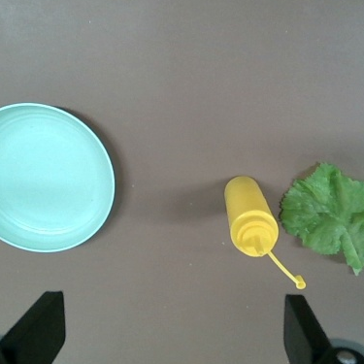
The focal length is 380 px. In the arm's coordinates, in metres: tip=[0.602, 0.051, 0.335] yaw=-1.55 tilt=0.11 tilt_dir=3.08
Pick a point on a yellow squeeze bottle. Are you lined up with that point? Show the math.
Yellow squeeze bottle: pixel (250, 215)
Where the gripper would land: (193, 154)
Gap right in the picture ≈ 0.058 m
Gap up in the picture ≈ -0.035 m
Picture right, in the arm's axes = (cos(yaw), sin(yaw)) = (cos(-1.55), sin(-1.55)) = (0.021, -1.000)
Picture up, in the arm's axes = (-sin(yaw), cos(yaw)) = (1.000, 0.021)
Move = gap right × picture right + gap up × picture up = 0.058 × (0.021, -1.000) + (-0.035) × (1.000, 0.021) = (-0.034, -0.059) m
Target = tip + move = (0.602, 0.051) + (-0.034, -0.059) = (0.568, -0.008) m
Length of the move = √((-0.034)² + (-0.059)²) = 0.068 m
Lined up (within 0.02 m)? 0.068 ≥ 0.02, so no
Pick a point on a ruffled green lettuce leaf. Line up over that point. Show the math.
Ruffled green lettuce leaf: pixel (330, 215)
Where the gripper would land: (193, 154)
Gap right in the picture ≈ 0.181 m
Gap up in the picture ≈ -0.084 m
Picture right, in the arm's axes = (cos(yaw), sin(yaw)) = (cos(-1.55), sin(-1.55)) = (0.021, -1.000)
Picture up, in the arm's axes = (-sin(yaw), cos(yaw)) = (1.000, 0.021)
Move = gap right × picture right + gap up × picture up = 0.181 × (0.021, -1.000) + (-0.084) × (1.000, 0.021) = (-0.080, -0.183) m
Target = tip + move = (0.602, 0.051) + (-0.080, -0.183) = (0.522, -0.132) m
Length of the move = √((-0.080)² + (-0.183)²) = 0.200 m
Lined up to begin with (within 0.02 m)? 0.200 ≥ 0.02, so no
